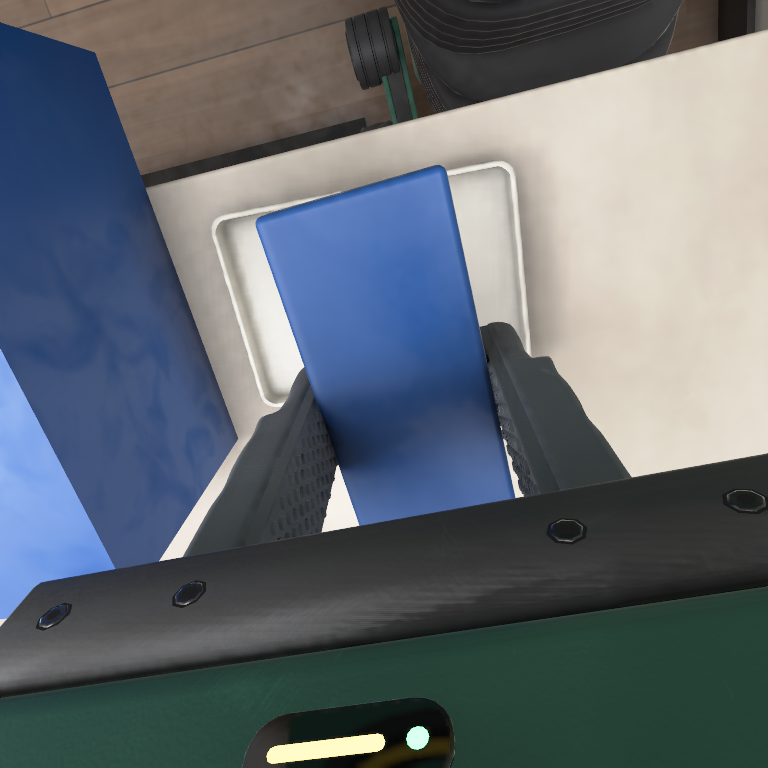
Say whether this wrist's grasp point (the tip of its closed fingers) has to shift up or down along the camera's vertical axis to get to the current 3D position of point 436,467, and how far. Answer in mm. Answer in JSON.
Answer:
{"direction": "down", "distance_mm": 28}

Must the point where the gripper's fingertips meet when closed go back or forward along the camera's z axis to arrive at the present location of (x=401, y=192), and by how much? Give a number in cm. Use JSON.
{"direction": "back", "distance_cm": 5.5}

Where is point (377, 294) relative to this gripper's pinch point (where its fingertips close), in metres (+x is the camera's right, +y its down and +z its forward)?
(-0.011, -0.020, -0.045)

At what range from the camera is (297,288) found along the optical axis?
14.1 cm

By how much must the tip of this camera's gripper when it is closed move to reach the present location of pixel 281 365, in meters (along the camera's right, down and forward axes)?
(-0.076, -0.009, 0.164)

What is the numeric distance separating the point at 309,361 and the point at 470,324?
4.5 centimetres

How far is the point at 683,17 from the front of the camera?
3.018 feet

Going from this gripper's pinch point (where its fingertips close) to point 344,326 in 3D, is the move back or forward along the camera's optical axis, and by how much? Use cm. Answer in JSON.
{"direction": "back", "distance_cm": 4.1}

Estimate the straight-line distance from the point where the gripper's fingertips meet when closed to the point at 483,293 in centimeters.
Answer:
15.5

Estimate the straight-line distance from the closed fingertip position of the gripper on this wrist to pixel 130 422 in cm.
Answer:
15.3

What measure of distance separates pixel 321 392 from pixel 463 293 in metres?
0.05

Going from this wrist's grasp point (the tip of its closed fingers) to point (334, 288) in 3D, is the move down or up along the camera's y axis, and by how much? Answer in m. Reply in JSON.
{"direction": "up", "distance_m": 0.022}

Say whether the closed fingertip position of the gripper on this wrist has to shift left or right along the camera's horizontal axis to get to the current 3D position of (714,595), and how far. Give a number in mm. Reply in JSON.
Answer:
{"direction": "right", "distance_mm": 24}

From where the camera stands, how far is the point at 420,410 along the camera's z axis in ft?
0.50

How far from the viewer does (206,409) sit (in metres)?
0.34

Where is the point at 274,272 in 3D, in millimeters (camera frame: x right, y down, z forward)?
(-29, -29, 140)

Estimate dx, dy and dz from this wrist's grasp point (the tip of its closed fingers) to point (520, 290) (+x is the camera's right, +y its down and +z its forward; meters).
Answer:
(0.069, -0.050, 0.118)

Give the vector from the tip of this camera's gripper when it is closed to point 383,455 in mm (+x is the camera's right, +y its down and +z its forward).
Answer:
(-9, 24, -26)

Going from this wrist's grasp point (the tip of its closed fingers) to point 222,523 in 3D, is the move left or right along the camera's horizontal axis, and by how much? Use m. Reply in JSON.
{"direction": "left", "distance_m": 0.041}

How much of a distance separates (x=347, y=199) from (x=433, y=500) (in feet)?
0.30
